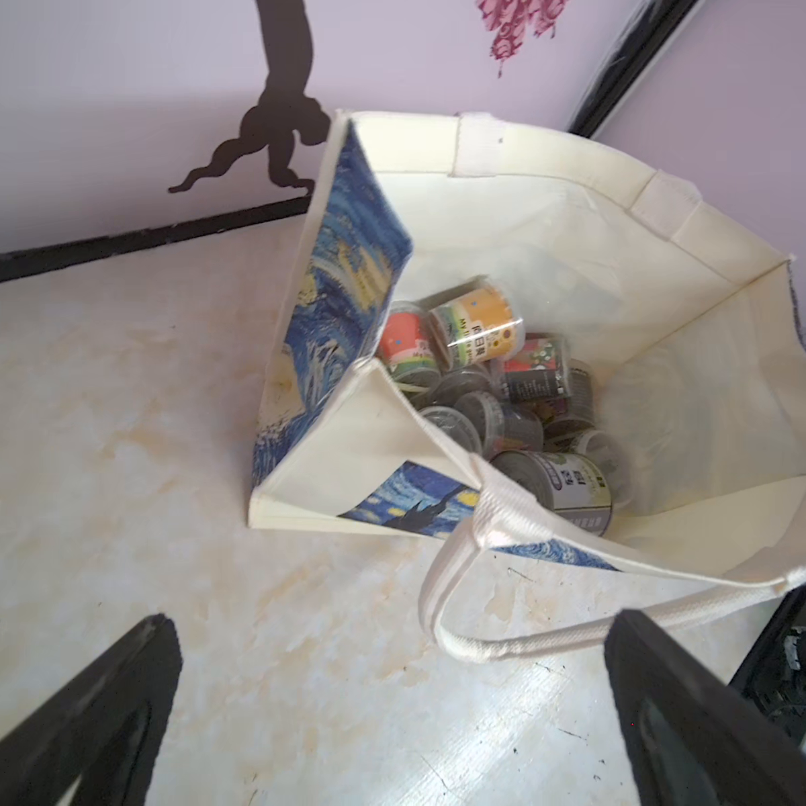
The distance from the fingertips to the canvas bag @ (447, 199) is 0.272 m.
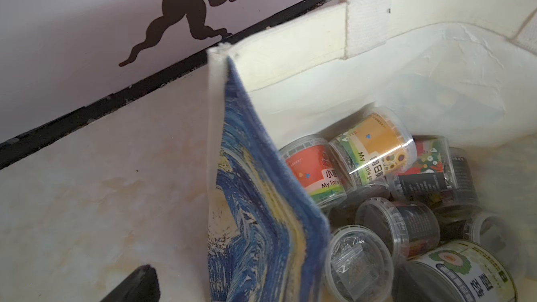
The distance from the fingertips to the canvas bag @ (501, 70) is 0.258 m.
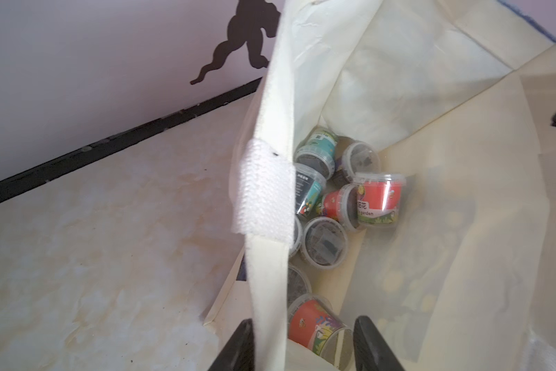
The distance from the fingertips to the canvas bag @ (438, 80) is 0.276 m.
